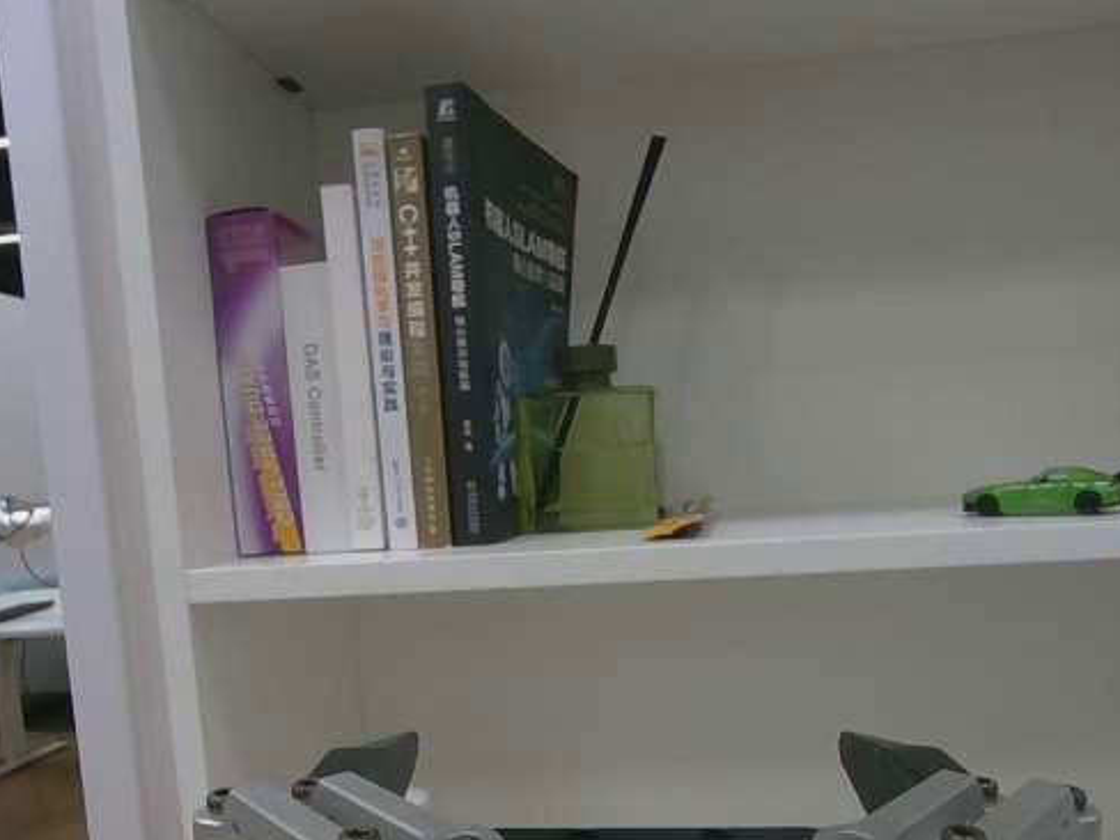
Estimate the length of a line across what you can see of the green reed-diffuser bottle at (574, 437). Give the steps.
Real span ≈ 8.4 cm
Endpoints: (519, 440), (652, 434)
Apparent span = √((652 − 519)² + (440 − 434)²) = 133 px
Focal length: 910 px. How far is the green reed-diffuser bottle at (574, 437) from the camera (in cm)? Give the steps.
Distance = focal length × real span ÷ apparent span = 910 × 8.4 ÷ 133 = 57.5 cm
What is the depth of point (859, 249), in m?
0.658
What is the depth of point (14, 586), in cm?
370.0
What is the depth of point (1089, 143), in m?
0.633
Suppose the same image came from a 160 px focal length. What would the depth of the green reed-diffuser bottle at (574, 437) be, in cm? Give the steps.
Distance = focal length × real span ÷ apparent span = 160 × 8.4 ÷ 133 = 10.1 cm
